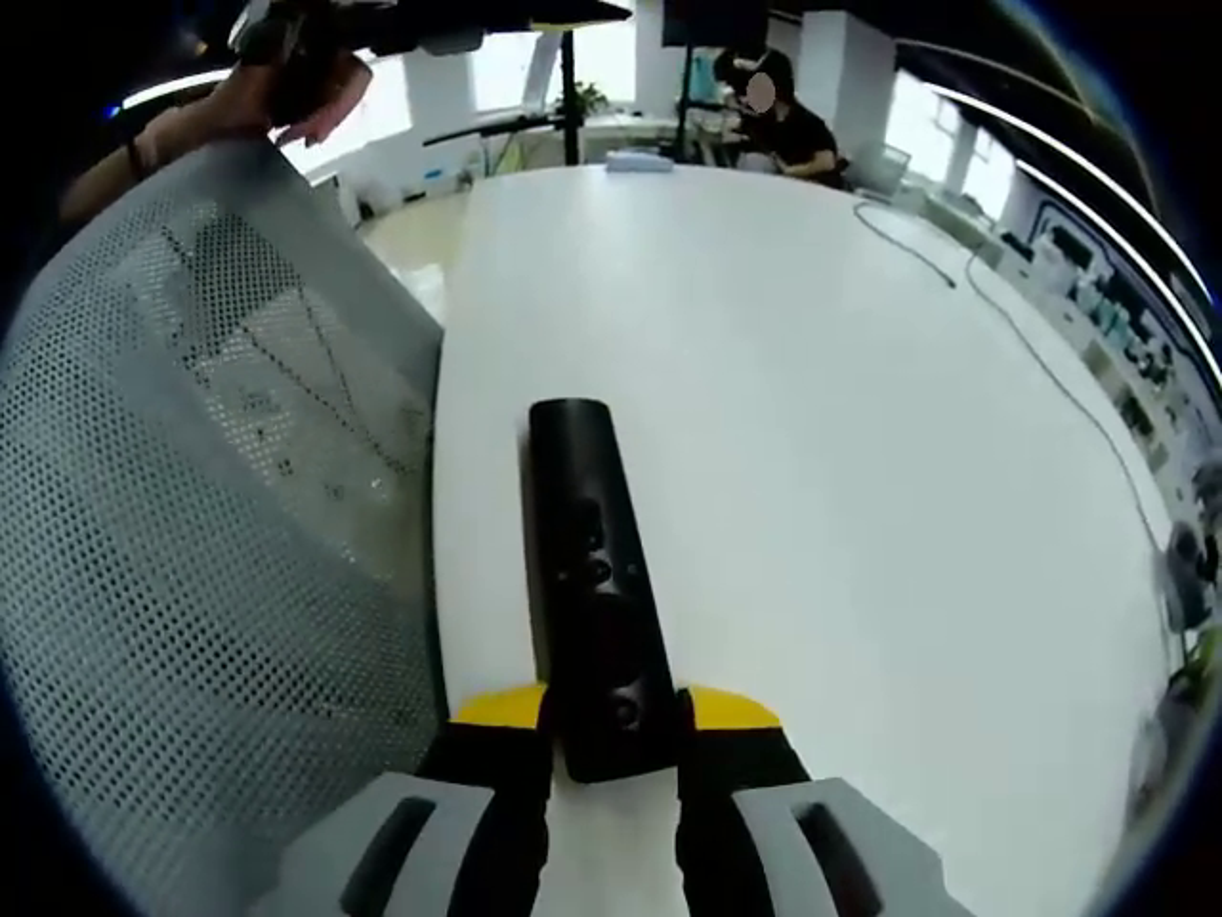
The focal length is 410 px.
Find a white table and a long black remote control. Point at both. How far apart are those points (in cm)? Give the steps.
White table: at (821, 383), depth ≈ 21.2 cm
Long black remote control: at (592, 554), depth ≈ 12.7 cm
Difference in the image plane ≈ 15.7 cm
Depth difference = 21.2 - 12.7 = 8.5 cm
Straight-line distance = sqrt(difference in the image plane^2 + depth difference^2) = sqrt(15.7^2 + 8.5^2) = 17.9 cm
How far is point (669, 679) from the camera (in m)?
0.112
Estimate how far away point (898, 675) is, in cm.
12.0
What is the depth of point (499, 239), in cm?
33.5
